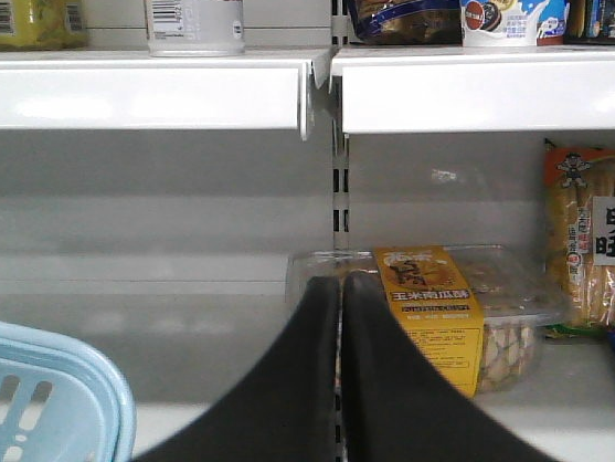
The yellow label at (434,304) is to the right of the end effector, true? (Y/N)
Y.
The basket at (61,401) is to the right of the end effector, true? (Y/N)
N.
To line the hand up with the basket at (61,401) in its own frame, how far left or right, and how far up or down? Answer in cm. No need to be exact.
left 15; down 15
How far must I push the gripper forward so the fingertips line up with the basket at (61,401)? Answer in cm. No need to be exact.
13
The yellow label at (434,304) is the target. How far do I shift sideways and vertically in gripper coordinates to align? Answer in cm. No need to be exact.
right 8; down 18
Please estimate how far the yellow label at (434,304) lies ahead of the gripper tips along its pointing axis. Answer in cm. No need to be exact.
27
